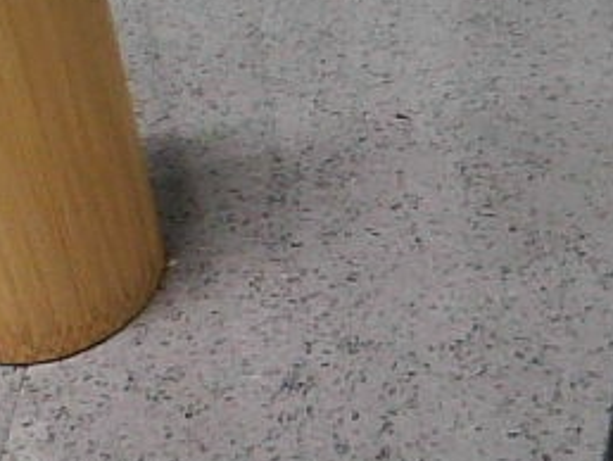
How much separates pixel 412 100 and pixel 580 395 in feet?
0.505

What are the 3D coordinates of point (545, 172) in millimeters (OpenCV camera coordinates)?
(81, -21, 412)

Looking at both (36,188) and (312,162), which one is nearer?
(36,188)

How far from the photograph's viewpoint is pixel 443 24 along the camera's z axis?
0.494 meters

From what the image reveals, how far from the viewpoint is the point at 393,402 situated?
0.341 metres

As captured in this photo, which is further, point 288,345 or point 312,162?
point 312,162

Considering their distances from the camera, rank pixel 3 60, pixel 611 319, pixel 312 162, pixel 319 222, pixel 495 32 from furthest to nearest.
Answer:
pixel 495 32 → pixel 312 162 → pixel 319 222 → pixel 611 319 → pixel 3 60

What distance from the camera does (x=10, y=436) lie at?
0.345 m

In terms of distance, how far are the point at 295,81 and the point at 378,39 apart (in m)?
0.044

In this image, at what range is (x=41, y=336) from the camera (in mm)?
358

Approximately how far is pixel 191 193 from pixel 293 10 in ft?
0.431

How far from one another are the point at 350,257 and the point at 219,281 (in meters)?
0.044

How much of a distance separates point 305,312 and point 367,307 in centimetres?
1.9

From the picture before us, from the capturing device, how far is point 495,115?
1.447ft

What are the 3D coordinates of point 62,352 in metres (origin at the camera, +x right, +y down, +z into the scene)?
(-0.076, 0.038, 0.364)

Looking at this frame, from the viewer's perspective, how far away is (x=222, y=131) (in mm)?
453

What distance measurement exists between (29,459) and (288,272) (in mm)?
102

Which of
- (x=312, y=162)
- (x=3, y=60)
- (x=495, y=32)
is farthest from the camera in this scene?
(x=495, y=32)

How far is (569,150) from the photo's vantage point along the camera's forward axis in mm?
420

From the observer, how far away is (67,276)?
34.8 cm

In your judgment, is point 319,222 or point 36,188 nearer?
point 36,188

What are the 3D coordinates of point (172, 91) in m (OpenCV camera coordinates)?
(-0.055, -0.057, 0.480)

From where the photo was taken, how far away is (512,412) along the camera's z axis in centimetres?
33.5
